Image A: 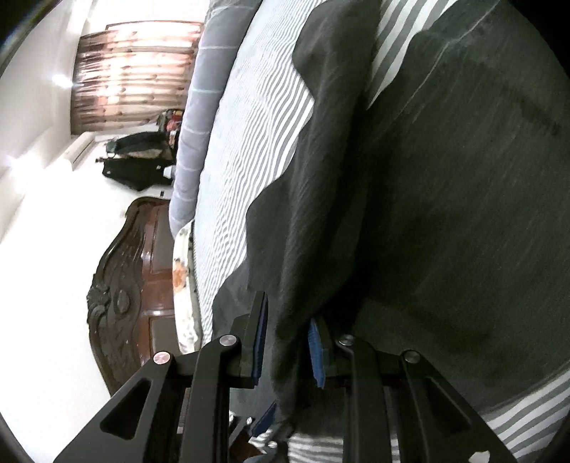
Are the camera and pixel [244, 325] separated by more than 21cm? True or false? false
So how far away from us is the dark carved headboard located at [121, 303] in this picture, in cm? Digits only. 117.5
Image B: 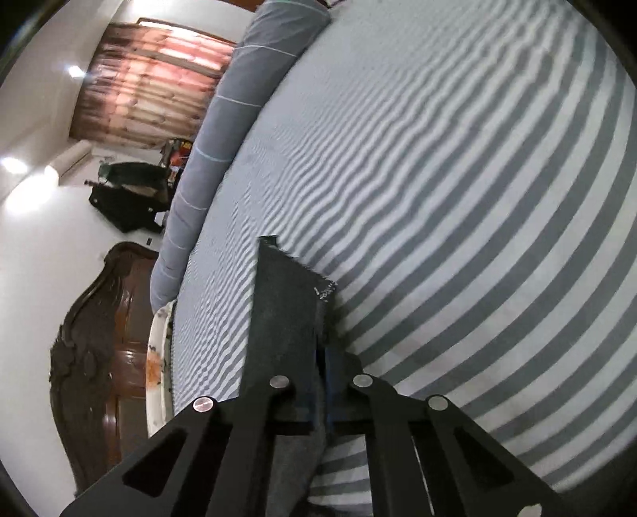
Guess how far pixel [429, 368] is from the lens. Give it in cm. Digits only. 9.1
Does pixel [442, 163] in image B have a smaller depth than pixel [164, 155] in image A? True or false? true
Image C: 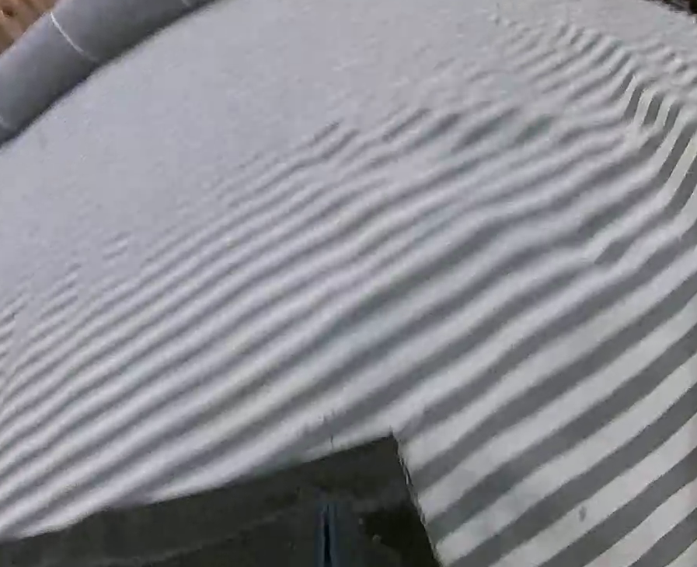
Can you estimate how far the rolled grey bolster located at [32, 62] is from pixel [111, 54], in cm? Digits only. 15.5
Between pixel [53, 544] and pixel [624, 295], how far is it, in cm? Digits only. 26.4
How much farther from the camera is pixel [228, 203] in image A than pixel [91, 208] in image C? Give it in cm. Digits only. 6.0
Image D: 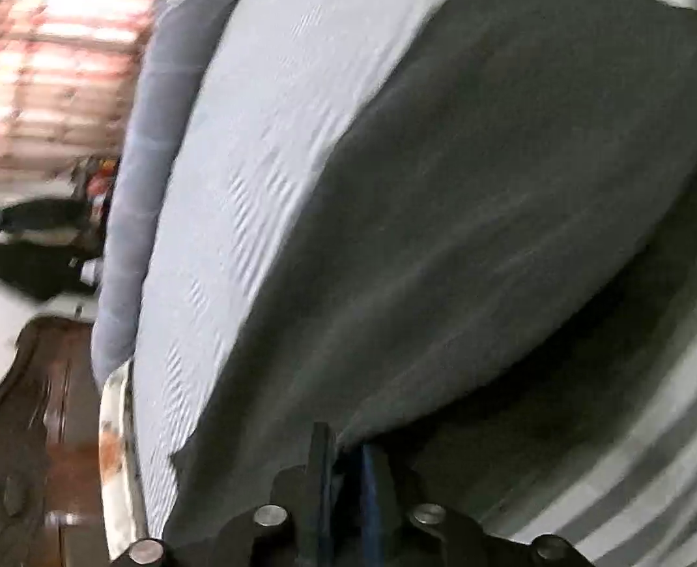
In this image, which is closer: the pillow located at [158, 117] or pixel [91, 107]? pillow located at [158, 117]
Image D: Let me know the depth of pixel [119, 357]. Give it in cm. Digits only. 115.7
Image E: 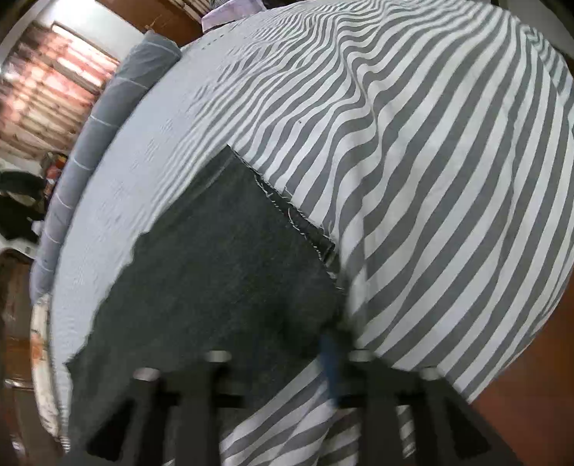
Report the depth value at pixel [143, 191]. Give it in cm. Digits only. 25.5
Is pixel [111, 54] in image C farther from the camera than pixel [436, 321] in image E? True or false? true
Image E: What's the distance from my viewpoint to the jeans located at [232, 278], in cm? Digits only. 13.5
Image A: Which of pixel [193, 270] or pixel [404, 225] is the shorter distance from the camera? pixel [404, 225]
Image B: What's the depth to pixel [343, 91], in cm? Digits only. 21.5
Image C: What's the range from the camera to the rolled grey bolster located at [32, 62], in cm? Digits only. 68.1
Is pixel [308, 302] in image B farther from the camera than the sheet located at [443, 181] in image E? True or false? true
